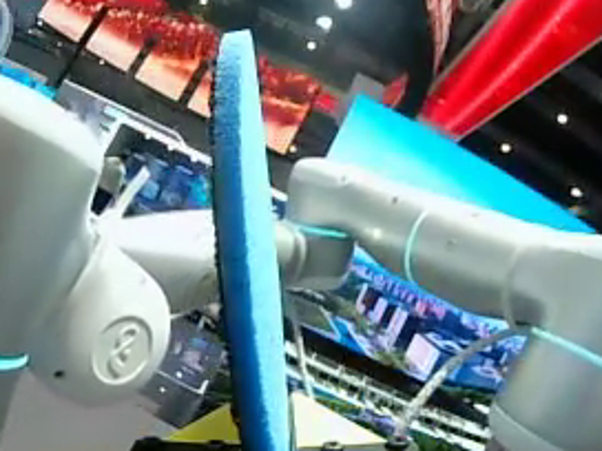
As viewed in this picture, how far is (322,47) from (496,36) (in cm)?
292.9

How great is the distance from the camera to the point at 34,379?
0.771m

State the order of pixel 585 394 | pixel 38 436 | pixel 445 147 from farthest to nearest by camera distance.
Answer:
pixel 445 147, pixel 38 436, pixel 585 394

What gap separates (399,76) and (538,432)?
21.160ft

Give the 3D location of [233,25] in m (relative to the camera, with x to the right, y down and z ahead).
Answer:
(-0.988, -2.946, 6.416)

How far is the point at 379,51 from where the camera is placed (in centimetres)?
592.8

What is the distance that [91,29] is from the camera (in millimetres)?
5894

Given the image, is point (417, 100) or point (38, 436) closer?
point (38, 436)

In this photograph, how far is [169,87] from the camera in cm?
628.1

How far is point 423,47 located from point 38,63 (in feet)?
17.470

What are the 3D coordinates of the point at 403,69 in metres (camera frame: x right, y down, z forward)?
(1.399, -2.118, 6.028)

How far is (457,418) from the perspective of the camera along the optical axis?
2371 millimetres

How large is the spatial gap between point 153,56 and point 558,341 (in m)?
6.902

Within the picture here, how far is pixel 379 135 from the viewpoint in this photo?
7.799ft

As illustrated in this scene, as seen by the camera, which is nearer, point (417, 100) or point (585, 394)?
point (585, 394)

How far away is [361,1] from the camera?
5.173m

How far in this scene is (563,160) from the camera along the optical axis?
6229 millimetres
